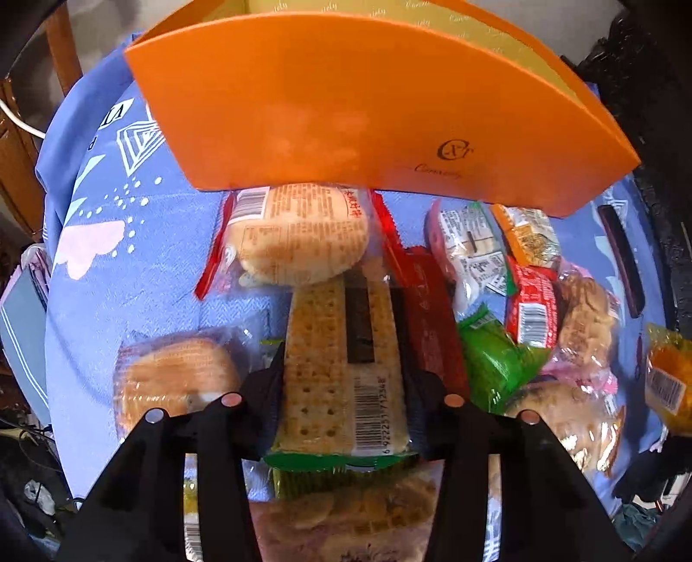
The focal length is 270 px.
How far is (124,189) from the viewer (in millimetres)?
153

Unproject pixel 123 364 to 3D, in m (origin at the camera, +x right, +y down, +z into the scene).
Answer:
(-0.104, 0.038, 0.090)

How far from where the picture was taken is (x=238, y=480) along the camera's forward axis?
48mm

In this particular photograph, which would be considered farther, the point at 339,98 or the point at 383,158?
the point at 383,158

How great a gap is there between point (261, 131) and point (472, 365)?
159 mm

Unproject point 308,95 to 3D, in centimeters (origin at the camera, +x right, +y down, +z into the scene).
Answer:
(-1.4, -8.2, 9.3)

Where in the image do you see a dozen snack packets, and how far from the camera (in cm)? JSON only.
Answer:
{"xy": [498, 368], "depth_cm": 11.6}

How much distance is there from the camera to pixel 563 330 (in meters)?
0.134

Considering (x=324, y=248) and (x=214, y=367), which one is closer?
(x=214, y=367)

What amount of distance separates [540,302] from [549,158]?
3.82 inches

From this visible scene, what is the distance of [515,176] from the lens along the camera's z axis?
0.474 ft

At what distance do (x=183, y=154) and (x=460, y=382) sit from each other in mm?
189

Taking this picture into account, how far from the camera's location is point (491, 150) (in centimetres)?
12.3

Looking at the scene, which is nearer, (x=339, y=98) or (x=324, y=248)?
(x=339, y=98)

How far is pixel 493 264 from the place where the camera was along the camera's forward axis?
148mm

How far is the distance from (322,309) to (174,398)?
7.7cm

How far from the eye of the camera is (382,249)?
14.1cm

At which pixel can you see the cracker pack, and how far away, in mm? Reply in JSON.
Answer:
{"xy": [342, 368], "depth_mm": 101}

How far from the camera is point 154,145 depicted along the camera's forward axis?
16.6 cm
